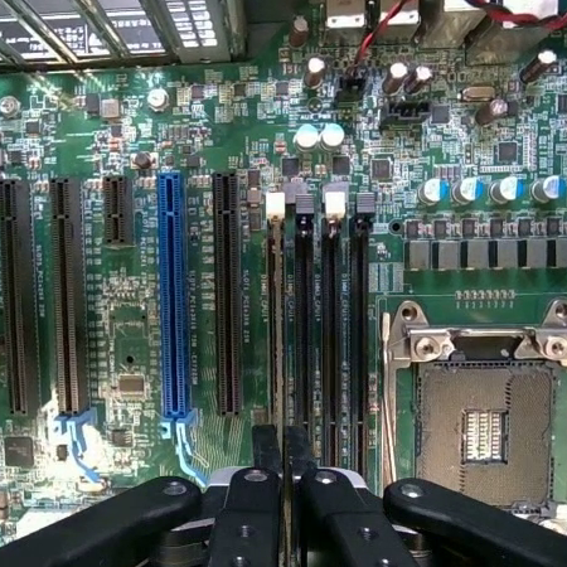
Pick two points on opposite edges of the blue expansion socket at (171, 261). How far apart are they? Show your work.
Real size ~ 9.0 cm
Endpoints: (169, 171), (176, 418)
Size in the image = sqrt((176 - 169)**2 + (418 - 171)**2) = 247 px
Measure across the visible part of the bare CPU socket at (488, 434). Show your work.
Real size ~ 4.9 cm
Endpoints: (419, 433), (551, 435)
Size in the image = sqrt((551 - 419)**2 + (435 - 433)**2) = 132 px
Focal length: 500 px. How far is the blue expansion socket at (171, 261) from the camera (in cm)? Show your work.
Depth = focal length * real size / size in the image = 500 * 9.0 / 247 = 18.2 cm
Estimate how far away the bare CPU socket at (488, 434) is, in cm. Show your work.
Depth = focal length * real size / size in the image = 500 * 4.9 / 132 = 18.6 cm
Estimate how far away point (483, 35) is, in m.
0.16
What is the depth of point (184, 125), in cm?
18.5
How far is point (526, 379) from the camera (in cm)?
18.3
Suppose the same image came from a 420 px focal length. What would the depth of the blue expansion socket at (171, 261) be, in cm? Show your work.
Depth = focal length * real size / size in the image = 420 * 9.0 / 247 = 15.3 cm
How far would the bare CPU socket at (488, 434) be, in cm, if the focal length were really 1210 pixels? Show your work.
Depth = focal length * real size / size in the image = 1210 * 4.9 / 132 = 44.9 cm
